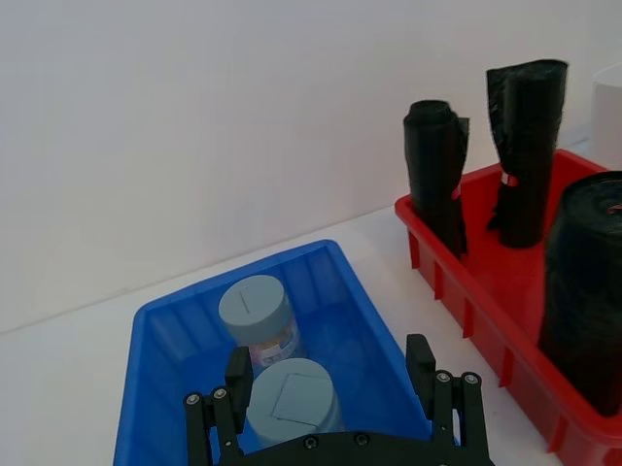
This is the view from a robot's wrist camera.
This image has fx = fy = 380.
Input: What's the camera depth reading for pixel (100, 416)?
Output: As far as I can tell, pixel (100, 416) is 32.3 centimetres from the camera.
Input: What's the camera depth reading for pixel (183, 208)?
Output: As far as I can tell, pixel (183, 208) is 41.1 centimetres from the camera.
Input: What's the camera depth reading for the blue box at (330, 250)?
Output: As far as I can tell, the blue box at (330, 250) is 32.2 centimetres from the camera.
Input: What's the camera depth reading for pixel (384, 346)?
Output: As far as I can tell, pixel (384, 346) is 23.8 centimetres from the camera.
